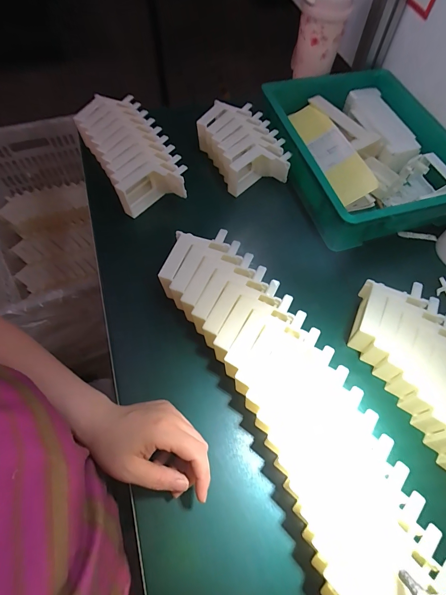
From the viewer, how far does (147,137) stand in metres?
0.541

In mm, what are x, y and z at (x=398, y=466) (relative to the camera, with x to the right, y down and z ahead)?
(171, 164, 299)

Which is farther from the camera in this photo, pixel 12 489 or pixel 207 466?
pixel 207 466

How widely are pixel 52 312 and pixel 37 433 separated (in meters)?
0.423

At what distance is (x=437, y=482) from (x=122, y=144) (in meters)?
0.665

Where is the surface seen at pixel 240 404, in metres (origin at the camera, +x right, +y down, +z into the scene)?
(0.022, 0.128, 0.382)

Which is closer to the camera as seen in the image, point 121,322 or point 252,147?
point 121,322

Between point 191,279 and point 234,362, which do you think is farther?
point 191,279

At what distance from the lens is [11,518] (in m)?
0.206

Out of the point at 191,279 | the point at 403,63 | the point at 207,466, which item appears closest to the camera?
the point at 207,466

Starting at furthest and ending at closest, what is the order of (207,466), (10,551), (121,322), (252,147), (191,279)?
(252,147) → (121,322) → (191,279) → (207,466) → (10,551)

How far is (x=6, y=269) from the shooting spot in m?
0.891

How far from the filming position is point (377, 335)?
1.207 feet

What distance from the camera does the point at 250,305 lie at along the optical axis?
0.383 m

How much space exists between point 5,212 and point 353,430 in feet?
3.625

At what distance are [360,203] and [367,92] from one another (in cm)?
27.4

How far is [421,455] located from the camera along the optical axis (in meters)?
0.363

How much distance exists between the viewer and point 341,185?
19.96 inches

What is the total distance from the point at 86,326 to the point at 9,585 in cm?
57.9

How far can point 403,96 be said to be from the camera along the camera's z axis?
640 millimetres

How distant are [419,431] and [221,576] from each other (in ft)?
0.873

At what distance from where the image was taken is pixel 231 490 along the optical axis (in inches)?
13.50

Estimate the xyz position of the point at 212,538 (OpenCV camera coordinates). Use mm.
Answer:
(-9, 243, 325)
